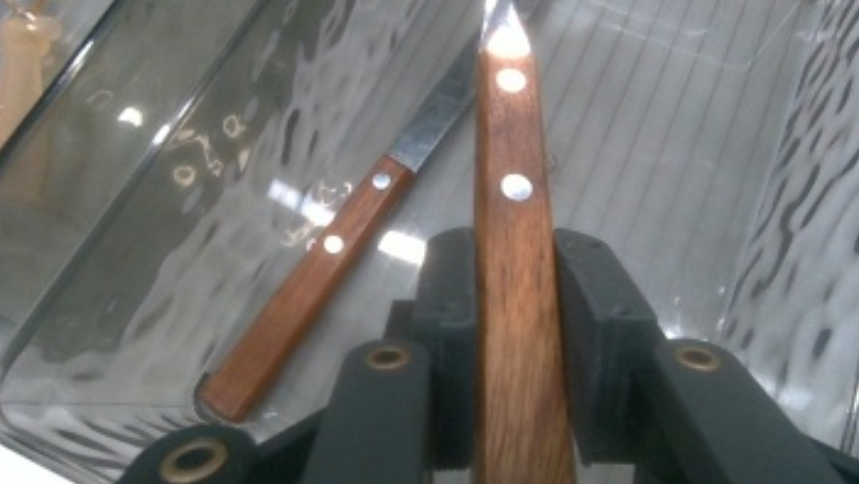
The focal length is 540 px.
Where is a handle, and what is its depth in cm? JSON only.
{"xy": [236, 386], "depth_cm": 16.4}
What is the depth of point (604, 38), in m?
0.213
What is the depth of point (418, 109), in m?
0.205
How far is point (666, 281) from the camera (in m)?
0.183
